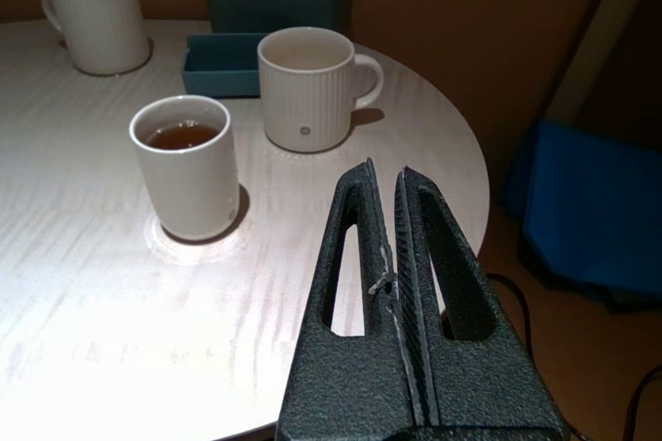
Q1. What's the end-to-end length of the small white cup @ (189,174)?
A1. about 4.6 in

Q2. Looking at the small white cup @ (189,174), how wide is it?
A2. about 2.8 in

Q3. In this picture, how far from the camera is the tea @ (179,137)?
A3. about 15.4 in

